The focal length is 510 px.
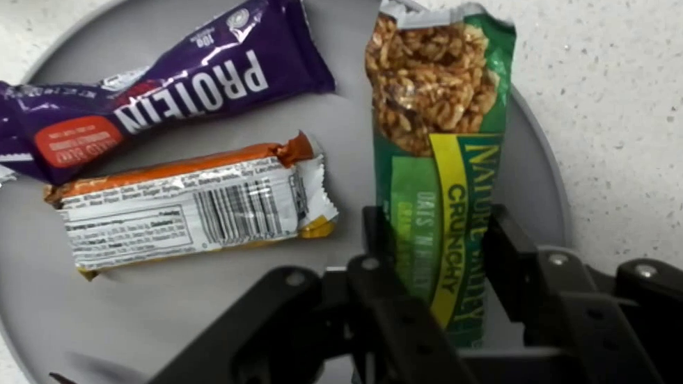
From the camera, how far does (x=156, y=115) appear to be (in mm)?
193

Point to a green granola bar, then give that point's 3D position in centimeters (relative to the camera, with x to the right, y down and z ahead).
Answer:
[438, 90], at (2.7, -2.8, 14.1)

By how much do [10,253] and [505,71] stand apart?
0.761 feet

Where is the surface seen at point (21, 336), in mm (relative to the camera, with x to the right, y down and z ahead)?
(-158, 71, 252)

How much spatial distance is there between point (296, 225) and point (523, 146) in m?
0.10

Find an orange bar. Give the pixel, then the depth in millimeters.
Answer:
[192,214], 207 millimeters

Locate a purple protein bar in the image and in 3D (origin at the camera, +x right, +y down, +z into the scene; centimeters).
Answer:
[192, 90], at (-5.6, -3.9, 19.2)

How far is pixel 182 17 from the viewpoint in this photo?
0.670ft

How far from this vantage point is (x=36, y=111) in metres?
0.19

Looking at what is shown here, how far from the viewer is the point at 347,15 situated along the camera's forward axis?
0.673ft

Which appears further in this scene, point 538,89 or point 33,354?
point 33,354

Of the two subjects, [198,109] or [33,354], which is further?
[33,354]

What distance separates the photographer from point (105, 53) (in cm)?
20.8

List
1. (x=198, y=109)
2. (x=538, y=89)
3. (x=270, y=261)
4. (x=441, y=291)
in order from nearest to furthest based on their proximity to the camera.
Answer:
(x=441, y=291) → (x=198, y=109) → (x=538, y=89) → (x=270, y=261)

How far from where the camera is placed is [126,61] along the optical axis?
0.21 m

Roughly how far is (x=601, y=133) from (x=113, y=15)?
0.21 m

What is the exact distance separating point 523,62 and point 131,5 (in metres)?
0.16

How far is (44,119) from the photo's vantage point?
19.3cm

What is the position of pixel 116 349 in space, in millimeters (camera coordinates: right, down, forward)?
(-114, 80, 259)

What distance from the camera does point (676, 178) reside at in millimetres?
228
